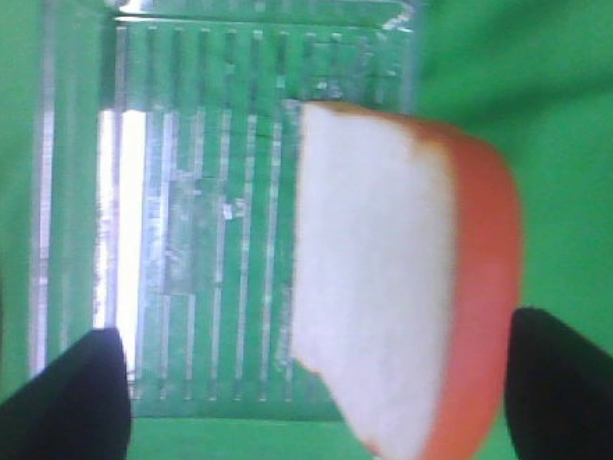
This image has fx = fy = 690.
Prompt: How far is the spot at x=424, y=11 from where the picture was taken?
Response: 11.4 inches.

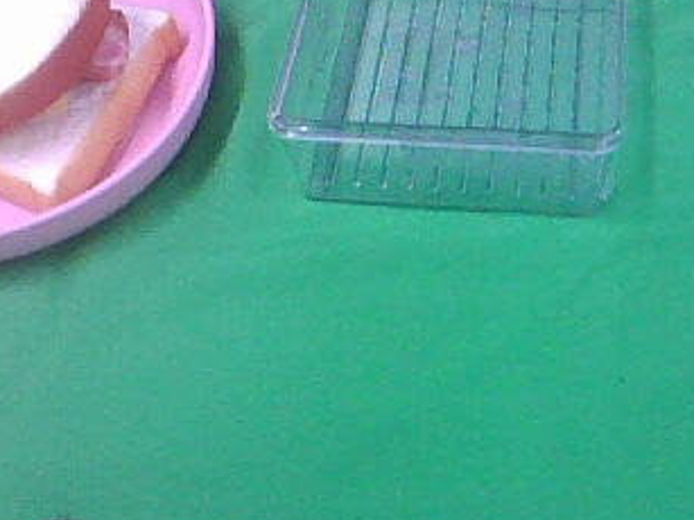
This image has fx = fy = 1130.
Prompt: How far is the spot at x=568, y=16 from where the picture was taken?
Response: 20.1 inches.

